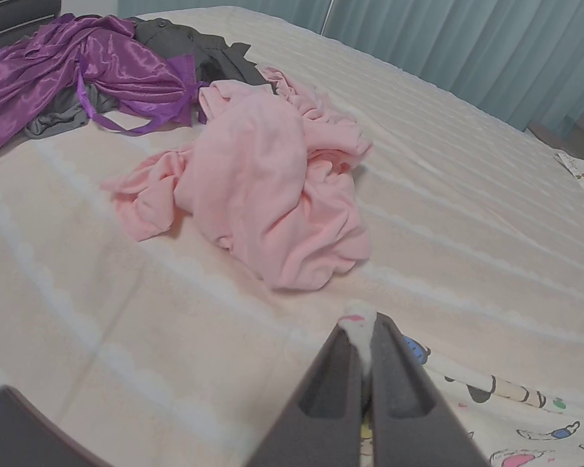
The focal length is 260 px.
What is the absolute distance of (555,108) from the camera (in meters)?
0.826

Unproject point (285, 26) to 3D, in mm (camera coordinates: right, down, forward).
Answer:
(-67, -764, 803)

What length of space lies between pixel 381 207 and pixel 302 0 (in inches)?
51.80

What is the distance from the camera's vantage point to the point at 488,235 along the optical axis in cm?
27.9

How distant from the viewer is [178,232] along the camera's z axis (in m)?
0.210

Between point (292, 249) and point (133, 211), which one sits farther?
point (133, 211)

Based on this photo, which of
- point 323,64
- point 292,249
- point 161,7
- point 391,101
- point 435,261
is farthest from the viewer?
point 161,7

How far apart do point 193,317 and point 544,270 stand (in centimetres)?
40.7

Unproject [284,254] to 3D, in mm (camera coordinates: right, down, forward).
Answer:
(-5, 13, 169)

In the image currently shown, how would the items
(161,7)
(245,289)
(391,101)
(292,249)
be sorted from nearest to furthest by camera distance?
(292,249) < (245,289) < (391,101) < (161,7)

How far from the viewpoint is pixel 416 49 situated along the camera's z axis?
3.126ft

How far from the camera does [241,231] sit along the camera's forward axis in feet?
0.623

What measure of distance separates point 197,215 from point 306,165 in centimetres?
8.6

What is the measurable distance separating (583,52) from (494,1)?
1.940ft

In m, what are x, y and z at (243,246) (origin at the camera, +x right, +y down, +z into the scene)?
(-0.034, 0.009, 0.190)

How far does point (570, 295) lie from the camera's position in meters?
0.227

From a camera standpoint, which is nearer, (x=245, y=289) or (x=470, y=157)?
(x=245, y=289)

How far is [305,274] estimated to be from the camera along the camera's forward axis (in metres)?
0.180

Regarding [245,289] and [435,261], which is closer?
[245,289]

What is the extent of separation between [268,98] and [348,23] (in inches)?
48.45

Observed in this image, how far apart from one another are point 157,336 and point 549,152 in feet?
4.059

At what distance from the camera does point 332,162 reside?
0.742ft

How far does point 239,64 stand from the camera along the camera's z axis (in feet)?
0.999
